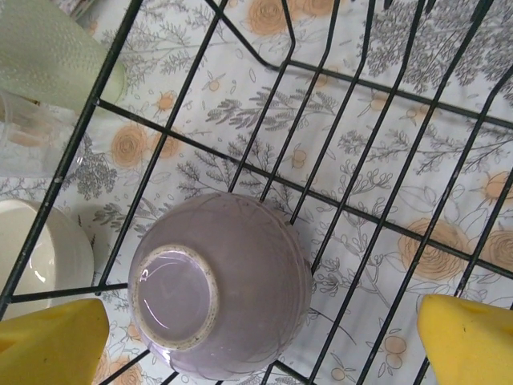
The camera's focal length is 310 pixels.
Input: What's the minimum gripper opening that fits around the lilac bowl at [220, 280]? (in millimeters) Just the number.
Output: 98
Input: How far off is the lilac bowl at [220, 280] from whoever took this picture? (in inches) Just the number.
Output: 5.8
